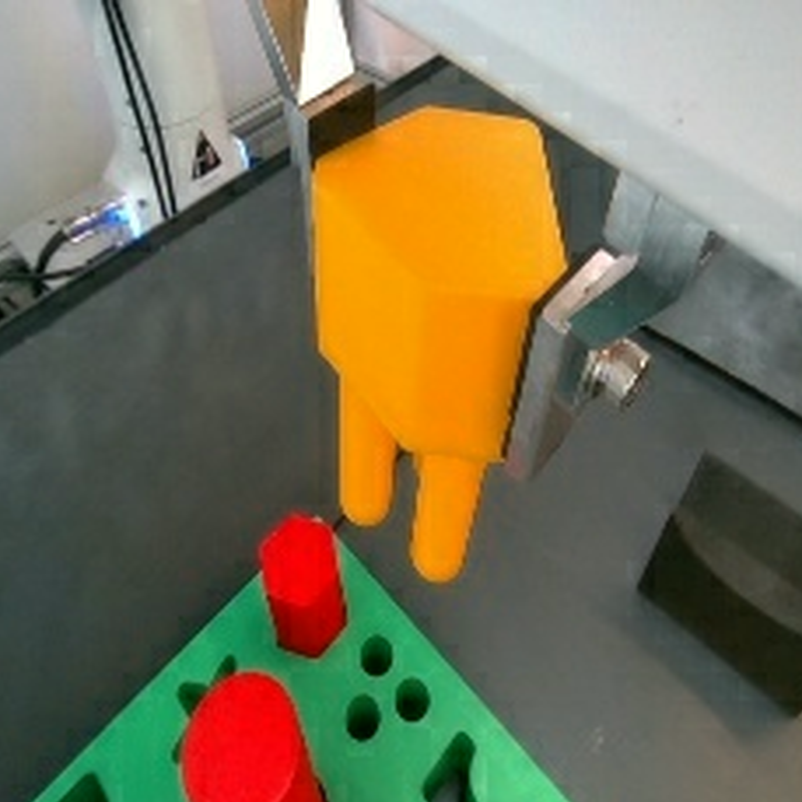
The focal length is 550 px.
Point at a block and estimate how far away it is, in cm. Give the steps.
Position in the image: (306, 593)
Opposite edges: (269, 592), (338, 580)
Size in pixels = sqrt((338 - 269)**2 + (592 - 580)**2) = 70 px
Actual size ~ 4.1 cm
Distance = focal length * actual size / size in pixels = 550 * 4.1 / 70 = 32.2 cm
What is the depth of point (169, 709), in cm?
33.8
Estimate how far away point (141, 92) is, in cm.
50.7
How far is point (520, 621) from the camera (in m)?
0.420
